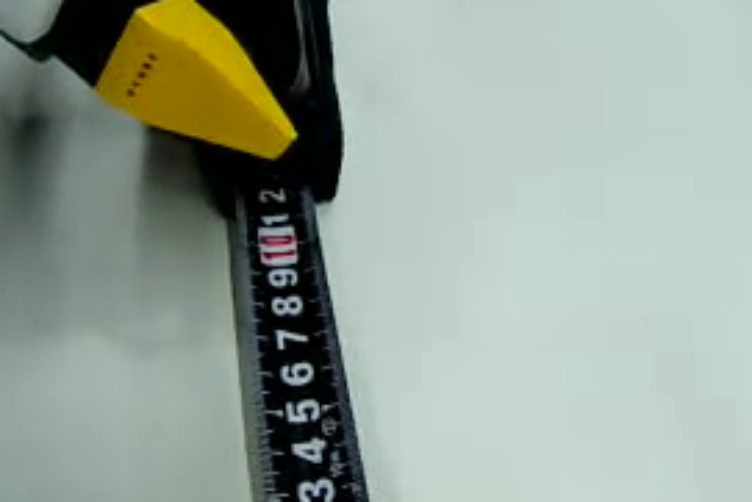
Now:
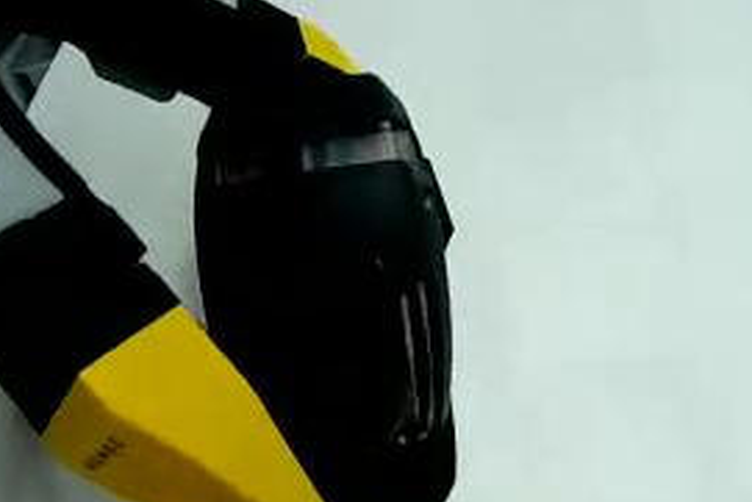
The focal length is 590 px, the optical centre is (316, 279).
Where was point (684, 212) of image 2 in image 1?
[558, 26]
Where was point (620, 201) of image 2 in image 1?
[501, 17]
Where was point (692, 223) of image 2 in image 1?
[565, 33]
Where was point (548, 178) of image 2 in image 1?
[441, 3]
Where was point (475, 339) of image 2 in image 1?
[372, 97]
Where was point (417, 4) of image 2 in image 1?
out of view
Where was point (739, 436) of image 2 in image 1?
[599, 167]
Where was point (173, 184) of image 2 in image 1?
hidden
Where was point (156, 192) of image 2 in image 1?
hidden
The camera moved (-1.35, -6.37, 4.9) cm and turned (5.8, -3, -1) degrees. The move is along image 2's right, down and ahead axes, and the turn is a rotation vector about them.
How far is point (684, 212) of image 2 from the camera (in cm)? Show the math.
In image 1: (558, 26)
Lens distortion: too large to triangulate
Depth by eye ≈ 18.9 cm
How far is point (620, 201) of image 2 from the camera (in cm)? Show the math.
In image 1: (501, 17)
Lens distortion: too large to triangulate
Depth by eye ≈ 19.6 cm
